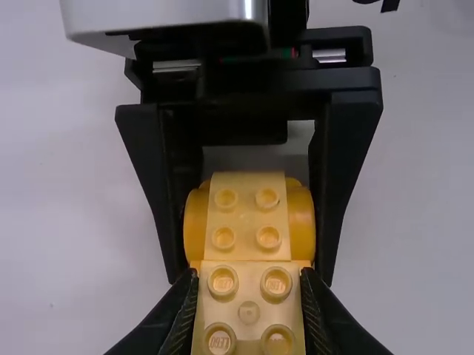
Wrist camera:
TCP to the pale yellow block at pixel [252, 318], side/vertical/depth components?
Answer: right by 0.2 cm / down by 0.0 cm / back by 1.2 cm
